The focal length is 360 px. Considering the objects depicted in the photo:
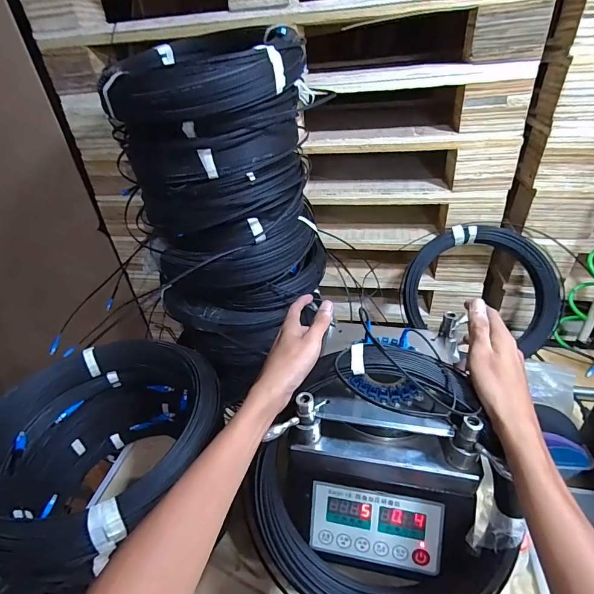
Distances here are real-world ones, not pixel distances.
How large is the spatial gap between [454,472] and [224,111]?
562 mm

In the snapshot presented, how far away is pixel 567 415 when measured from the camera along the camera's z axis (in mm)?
598

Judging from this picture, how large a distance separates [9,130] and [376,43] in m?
1.417

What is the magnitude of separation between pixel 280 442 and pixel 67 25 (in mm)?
1079

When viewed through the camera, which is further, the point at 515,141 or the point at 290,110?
the point at 515,141

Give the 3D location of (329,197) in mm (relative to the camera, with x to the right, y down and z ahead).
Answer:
(79, -238, 868)

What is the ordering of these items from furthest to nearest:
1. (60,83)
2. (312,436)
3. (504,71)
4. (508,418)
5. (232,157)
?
(60,83)
(504,71)
(232,157)
(312,436)
(508,418)

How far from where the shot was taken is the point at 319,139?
84.8cm

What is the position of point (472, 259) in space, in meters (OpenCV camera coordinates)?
(0.445, -0.095, 0.918)

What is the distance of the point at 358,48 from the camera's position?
1416mm

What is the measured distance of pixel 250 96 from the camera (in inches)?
21.17

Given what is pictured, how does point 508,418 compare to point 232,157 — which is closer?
point 508,418

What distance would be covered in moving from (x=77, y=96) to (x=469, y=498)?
3.926ft

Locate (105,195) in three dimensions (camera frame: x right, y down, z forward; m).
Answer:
(-0.539, -0.286, 1.020)

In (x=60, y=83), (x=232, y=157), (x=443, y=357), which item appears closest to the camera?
(x=443, y=357)

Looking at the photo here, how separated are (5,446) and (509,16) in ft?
3.506

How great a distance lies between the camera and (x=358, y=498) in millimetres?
435

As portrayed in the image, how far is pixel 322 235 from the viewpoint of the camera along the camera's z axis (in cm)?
96.5

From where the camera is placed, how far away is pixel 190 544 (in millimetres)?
304

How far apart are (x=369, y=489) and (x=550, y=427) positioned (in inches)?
14.82

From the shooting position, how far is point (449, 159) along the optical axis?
83.1cm

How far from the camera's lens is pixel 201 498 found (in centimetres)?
31.9

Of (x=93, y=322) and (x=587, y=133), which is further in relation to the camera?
(x=93, y=322)
